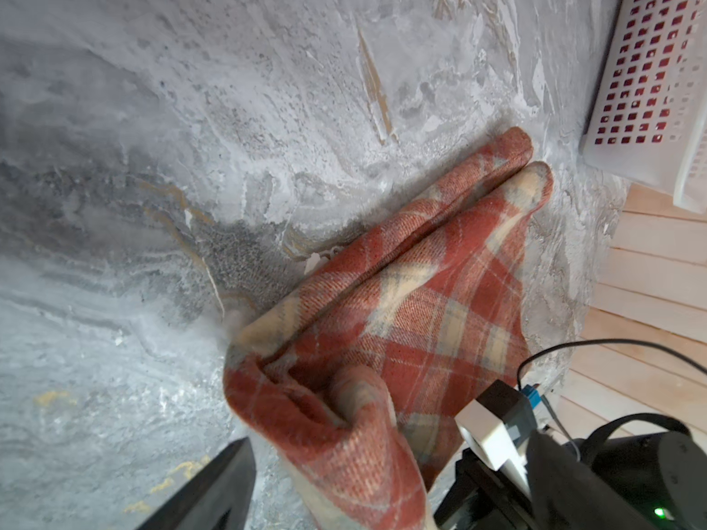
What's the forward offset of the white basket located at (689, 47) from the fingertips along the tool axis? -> About 10.0 in
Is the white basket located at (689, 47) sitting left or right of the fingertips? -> Right
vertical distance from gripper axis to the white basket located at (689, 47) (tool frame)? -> 5.3 in up
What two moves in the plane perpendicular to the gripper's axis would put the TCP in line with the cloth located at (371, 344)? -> 0.5 in left, 1.6 in down
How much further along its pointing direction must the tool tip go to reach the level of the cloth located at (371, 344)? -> About 3.9 in
